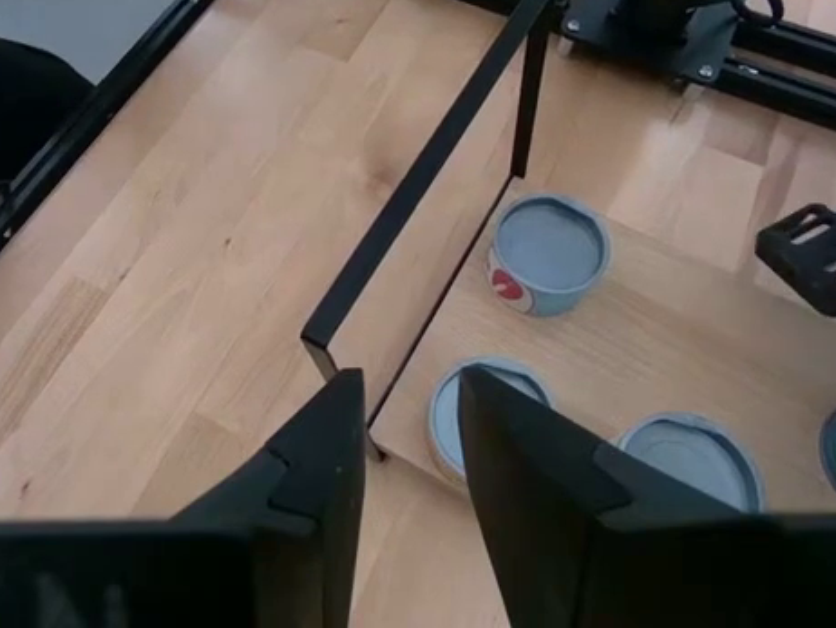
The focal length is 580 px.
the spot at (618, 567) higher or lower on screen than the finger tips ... lower
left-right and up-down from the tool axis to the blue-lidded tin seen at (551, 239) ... right: 9.7 centimetres / down: 2.8 centimetres
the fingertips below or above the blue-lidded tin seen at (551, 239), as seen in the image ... below
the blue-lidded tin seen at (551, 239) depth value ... 33.2 centimetres
